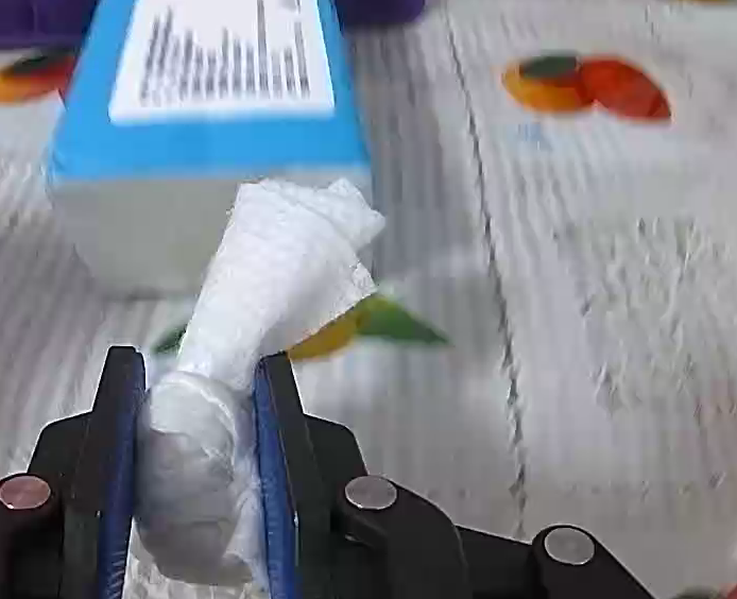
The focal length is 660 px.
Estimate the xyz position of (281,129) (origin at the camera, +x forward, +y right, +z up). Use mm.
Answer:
(167, -22, 45)

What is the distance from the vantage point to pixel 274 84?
17.7 centimetres

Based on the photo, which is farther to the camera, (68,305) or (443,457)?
(68,305)

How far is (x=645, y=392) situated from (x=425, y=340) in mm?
72

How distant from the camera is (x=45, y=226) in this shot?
214 mm

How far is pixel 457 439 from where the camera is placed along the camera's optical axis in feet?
0.58

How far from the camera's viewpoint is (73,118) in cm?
16.6

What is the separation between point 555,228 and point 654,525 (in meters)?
0.11

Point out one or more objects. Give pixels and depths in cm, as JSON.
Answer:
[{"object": "table", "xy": [716, 157], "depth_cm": 25.5}, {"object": "crumpled white tissue", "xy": [247, 328], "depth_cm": 12.2}, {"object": "counter", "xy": [663, 244], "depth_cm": 22.3}]

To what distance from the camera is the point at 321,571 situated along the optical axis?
7.4 centimetres

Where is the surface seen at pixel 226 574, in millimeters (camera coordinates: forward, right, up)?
(104, -22, -48)

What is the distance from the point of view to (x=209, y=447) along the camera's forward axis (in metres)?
0.10

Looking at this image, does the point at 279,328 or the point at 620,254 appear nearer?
the point at 279,328

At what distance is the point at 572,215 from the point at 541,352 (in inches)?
2.40

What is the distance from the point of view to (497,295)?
0.685ft

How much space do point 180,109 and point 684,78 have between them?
0.25 metres

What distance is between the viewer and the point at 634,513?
6.52 inches

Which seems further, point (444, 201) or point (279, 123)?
point (444, 201)
